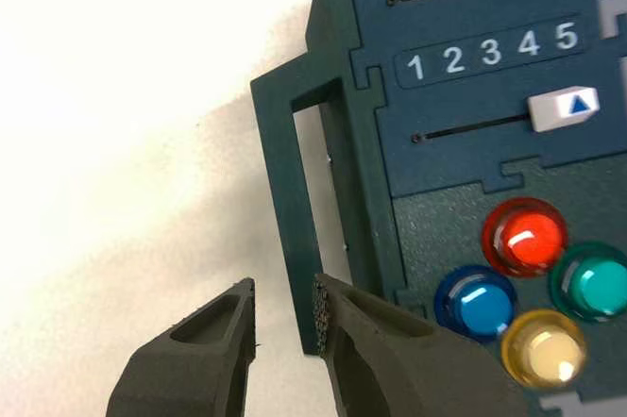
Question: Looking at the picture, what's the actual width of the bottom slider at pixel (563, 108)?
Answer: Something like 1.5 centimeters.

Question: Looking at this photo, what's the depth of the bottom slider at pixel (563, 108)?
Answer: The depth is 15.0 centimeters.

